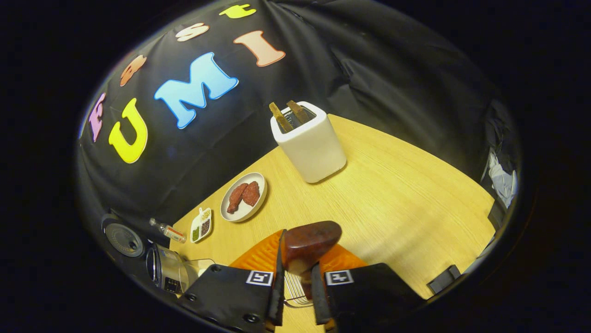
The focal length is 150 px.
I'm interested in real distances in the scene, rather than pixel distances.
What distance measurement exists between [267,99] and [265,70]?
0.607ft

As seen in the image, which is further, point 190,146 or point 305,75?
point 305,75

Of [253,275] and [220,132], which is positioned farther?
[220,132]

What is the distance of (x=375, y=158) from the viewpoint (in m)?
0.34

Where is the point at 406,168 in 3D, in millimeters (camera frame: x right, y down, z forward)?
(251, -5, 267)

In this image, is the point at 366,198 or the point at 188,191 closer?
the point at 366,198

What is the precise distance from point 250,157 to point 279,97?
394 millimetres

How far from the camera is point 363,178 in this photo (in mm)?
315

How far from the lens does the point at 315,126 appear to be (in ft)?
0.90

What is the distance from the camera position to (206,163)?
2.165ft

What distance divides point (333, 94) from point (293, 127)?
2.025 ft

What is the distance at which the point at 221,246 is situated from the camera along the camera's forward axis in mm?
367

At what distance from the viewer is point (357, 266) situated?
7.5cm

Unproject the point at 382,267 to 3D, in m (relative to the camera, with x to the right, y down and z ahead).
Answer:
(0.055, 0.071, 0.062)

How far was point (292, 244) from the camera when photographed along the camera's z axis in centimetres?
7.4

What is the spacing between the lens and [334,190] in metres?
0.34

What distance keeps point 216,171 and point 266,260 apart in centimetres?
74.2

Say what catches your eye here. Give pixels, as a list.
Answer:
- wire holder [295, 291]
